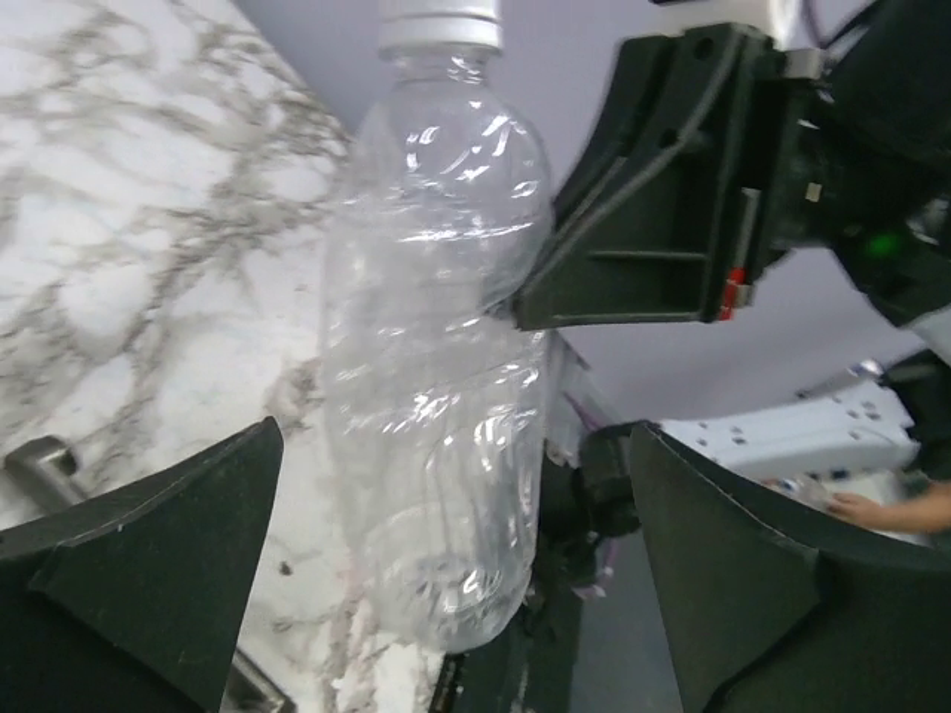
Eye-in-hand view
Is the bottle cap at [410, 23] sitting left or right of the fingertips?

Left, judging by the image.

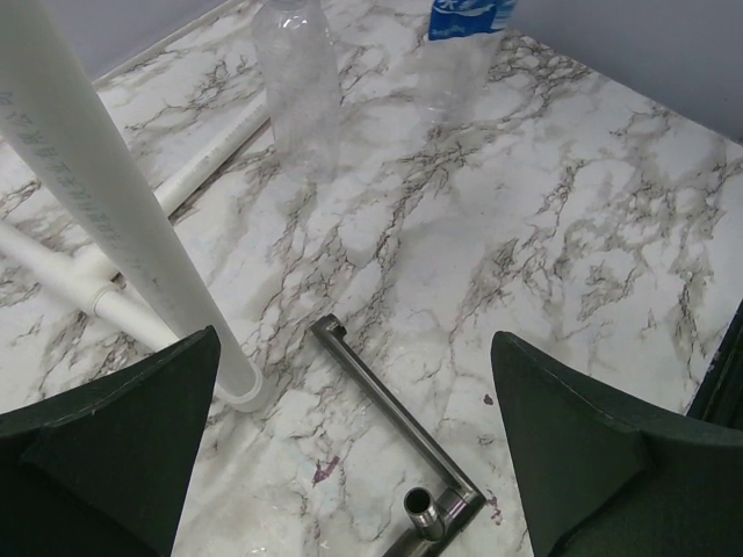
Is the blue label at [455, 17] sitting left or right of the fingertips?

Right, judging by the image.

